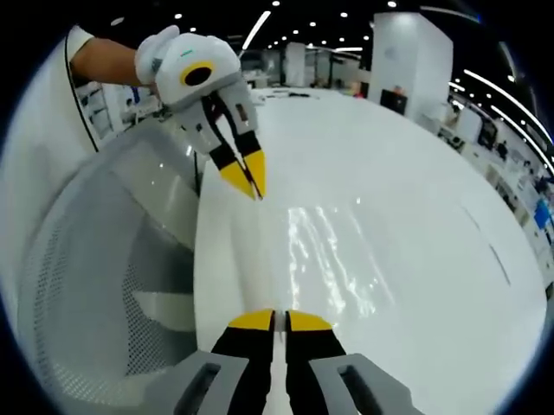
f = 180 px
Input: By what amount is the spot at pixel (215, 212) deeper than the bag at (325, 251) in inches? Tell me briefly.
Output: Estimated 1.7 inches.
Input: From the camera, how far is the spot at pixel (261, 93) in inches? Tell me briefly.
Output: Maybe 39.4 inches.
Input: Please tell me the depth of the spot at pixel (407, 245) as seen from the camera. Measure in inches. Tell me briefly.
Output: The camera is 8.4 inches from the spot at pixel (407, 245).
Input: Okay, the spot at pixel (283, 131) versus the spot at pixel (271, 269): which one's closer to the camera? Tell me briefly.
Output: It's the spot at pixel (271, 269).
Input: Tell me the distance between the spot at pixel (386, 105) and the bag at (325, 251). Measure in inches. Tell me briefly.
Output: Roughly 104.8 inches in a straight line.
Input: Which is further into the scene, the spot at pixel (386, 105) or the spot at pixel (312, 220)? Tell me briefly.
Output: The spot at pixel (386, 105) lies farther out.
